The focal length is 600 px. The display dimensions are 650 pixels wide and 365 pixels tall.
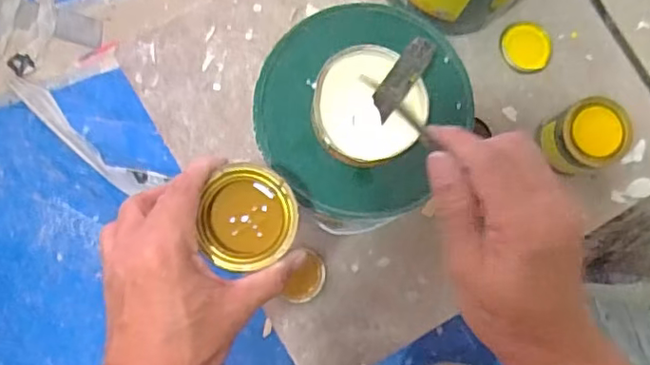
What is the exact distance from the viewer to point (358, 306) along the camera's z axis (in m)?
0.665

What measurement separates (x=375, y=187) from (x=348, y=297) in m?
0.225

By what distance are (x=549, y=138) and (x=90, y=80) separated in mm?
932

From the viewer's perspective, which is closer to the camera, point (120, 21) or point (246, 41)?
point (246, 41)

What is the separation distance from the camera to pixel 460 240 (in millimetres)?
336

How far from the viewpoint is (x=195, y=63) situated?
2.226 feet

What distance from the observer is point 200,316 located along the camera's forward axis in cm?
36.4

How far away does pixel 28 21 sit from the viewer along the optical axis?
121.9 cm

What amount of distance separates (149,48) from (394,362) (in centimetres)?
82.5

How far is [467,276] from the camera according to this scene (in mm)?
335

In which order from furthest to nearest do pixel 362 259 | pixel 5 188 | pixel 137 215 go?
pixel 5 188 → pixel 362 259 → pixel 137 215

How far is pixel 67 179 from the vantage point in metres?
1.209

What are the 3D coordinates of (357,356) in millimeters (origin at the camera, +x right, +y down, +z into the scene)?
(36, 190, 657)

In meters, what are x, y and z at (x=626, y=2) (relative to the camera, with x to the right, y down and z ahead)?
(0.359, -0.215, 0.718)

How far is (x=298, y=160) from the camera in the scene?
0.474 m

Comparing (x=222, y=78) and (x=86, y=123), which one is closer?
(x=222, y=78)

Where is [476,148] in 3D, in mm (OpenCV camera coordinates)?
(84, -19, 334)

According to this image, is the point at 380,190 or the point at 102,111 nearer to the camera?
the point at 380,190

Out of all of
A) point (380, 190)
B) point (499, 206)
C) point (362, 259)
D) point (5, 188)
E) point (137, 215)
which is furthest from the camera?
point (5, 188)

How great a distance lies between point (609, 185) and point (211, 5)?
0.501 metres

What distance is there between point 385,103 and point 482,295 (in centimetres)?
17.3

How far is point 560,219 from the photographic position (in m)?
0.315

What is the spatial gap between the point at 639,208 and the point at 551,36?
47.2cm
